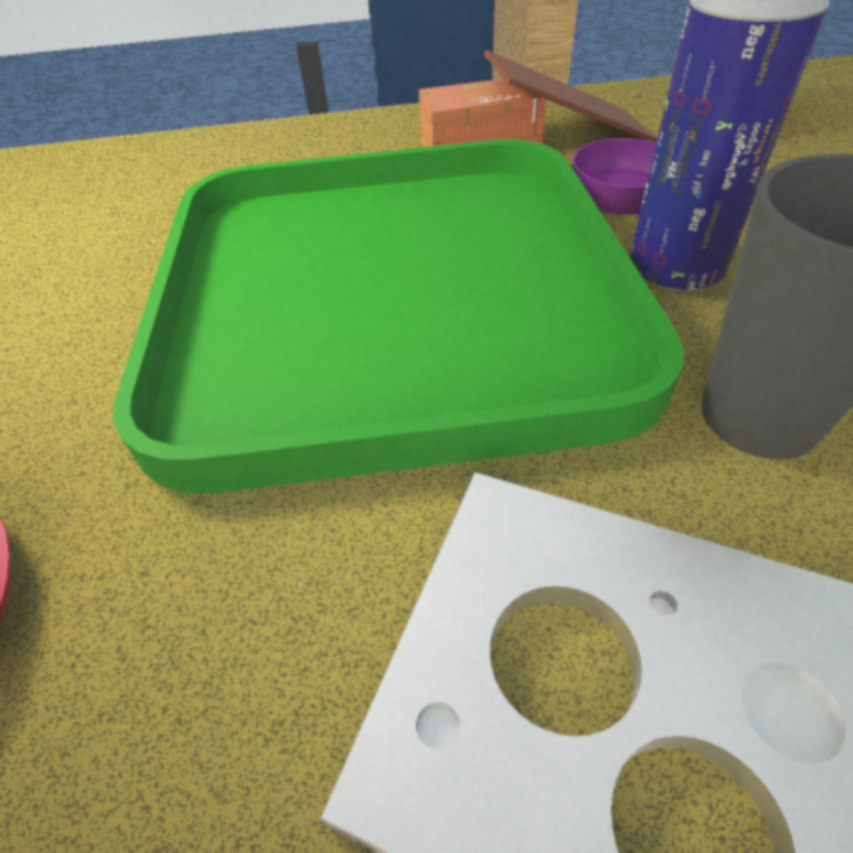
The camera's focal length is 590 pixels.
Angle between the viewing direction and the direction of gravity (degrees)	42
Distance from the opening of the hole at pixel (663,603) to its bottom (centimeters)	0.6
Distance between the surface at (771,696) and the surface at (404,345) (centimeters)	21.1
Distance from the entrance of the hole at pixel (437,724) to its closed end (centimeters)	0.6
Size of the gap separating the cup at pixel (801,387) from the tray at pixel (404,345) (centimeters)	1.2
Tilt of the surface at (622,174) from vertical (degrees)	88
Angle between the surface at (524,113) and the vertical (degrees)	0
